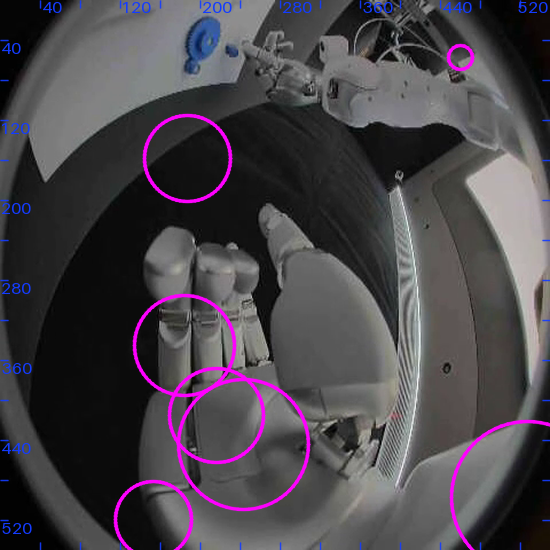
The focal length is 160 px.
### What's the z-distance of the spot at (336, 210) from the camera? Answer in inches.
41.7

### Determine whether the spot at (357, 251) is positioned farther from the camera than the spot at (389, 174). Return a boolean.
False

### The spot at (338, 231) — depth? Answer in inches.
39.7

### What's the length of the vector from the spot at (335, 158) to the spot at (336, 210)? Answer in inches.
23.8

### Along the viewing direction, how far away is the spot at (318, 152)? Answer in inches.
44.7

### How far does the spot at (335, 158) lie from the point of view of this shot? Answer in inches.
51.0

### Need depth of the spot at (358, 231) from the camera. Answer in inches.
46.8

